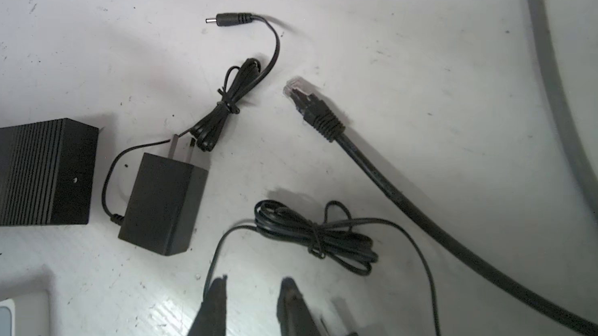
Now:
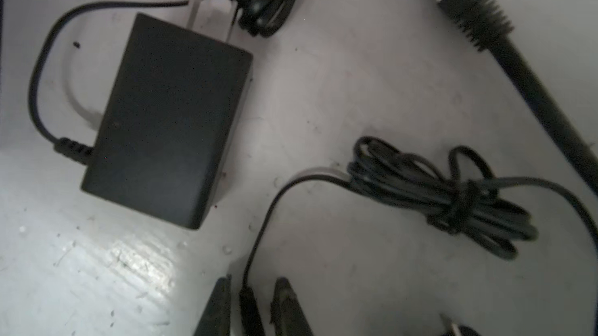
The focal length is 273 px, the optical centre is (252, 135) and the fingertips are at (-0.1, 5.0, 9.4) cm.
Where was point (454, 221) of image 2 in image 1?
[320, 249]
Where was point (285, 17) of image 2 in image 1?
[216, 140]
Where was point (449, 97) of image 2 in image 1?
[324, 170]
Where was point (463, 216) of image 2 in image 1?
[323, 245]
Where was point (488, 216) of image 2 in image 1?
[336, 244]
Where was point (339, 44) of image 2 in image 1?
[254, 147]
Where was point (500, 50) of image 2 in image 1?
[341, 140]
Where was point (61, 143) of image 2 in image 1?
[113, 216]
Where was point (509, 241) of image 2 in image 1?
[364, 261]
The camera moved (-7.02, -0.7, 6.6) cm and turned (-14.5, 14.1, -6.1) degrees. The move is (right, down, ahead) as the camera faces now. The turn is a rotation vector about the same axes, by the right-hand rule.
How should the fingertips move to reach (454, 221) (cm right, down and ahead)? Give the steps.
Match in image 1: (320, 249)
Lens distortion: small
Without the rotation = (320, 249) rotated by (14.5, -14.1, 6.1) degrees = (241, 175)
Disparity in x = 241 − 454 = -213 px
Pixels from centre = 241 − 252 = -11 px
Depth = (focal length × move right − pixels from centre × move ahead) / disparity = (273 × (-7.02) − (-11) × 6.6) / (-213) = (-1916.46 − (-72.6)) / (-213) = -1843.86 / (-213) = 8.7 cm
Right of the camera ≈ 6.5 cm
Down from the camera ≈ 2.6 cm
Offset = (right, down, depth) − fingertips = (6.5, 2.6, 8.7) − (-0.1, 5.0, 9.4) = (6.6, -2.4, -0.7) cm
Would the fingertips close on that exact spot? no
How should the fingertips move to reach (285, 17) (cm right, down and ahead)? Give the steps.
Match in image 1: (216, 140)
Lens distortion: small
Without the rotation = (216, 140) rotated by (14.5, -14.1, 6.1) degrees = (145, 59)
Disparity in x = 145 − 285 = -140 px
Pixels from centre = 145 − 252 = -107 px
Depth = (focal length × move right − pixels from centre × move ahead) / disparity = (273 × (-7.02) − (-107) × 6.6) / (-140) = (-1916.46 − (-706.2)) / (-140) = -1210.26 / (-140) = 8.6 cm
Right of the camera ≈ 1.0 cm
Down from the camera ≈ -3.5 cm
Offset = (right, down, depth) − fingertips = (1.0, -3.5, 8.6) − (-0.1, 5.0, 9.4) = (1.1, -8.5, -0.8) cm
Would the fingertips close on that exact spot? no
